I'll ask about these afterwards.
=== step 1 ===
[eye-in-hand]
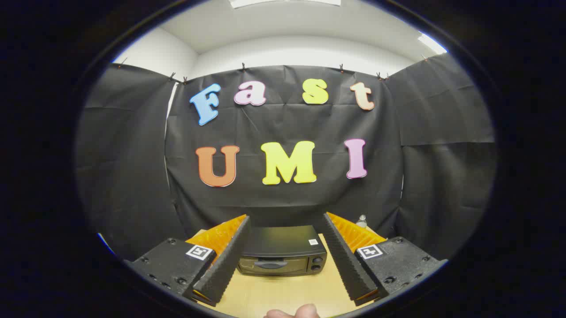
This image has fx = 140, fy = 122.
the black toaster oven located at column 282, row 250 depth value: 16.3 inches
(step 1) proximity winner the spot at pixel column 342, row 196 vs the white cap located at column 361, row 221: The white cap located at column 361, row 221
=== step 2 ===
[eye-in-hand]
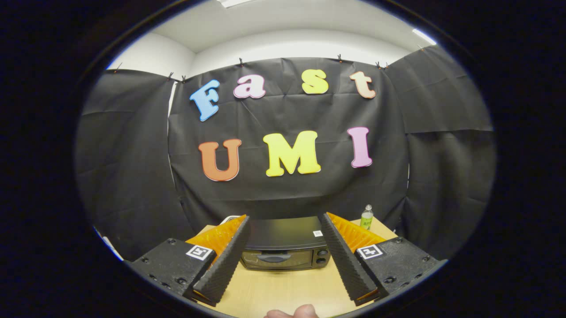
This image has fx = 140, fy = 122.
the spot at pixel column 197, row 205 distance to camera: 33.0 inches
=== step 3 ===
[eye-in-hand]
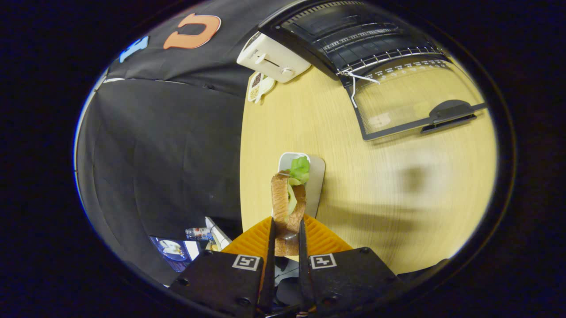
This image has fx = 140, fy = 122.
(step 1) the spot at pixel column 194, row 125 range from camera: 32.5 inches
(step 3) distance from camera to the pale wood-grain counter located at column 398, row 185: 5.7 inches
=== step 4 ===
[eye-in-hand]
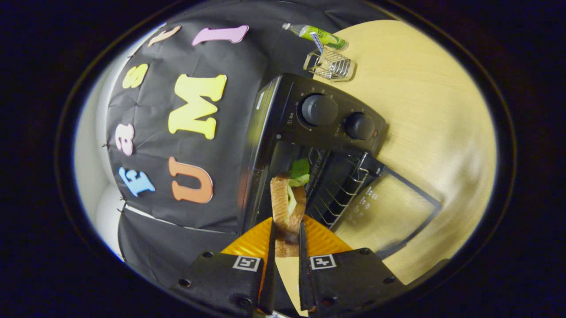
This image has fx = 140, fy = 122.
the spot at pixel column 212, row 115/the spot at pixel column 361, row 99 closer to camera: The spot at pixel column 361, row 99
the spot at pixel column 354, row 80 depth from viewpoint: 10.7 inches
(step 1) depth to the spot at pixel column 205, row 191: 31.8 inches
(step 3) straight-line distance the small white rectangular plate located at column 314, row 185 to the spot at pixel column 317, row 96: 8.5 inches
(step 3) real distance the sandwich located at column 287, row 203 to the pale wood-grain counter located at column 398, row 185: 5.9 inches
